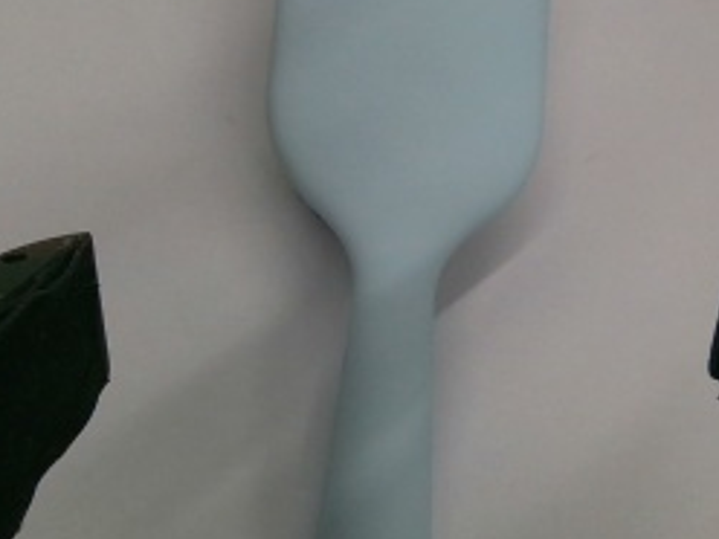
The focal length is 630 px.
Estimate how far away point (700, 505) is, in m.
0.181
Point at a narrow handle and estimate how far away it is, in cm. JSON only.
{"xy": [375, 523], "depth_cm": 13.9}
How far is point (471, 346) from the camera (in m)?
0.180
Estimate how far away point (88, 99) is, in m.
0.179
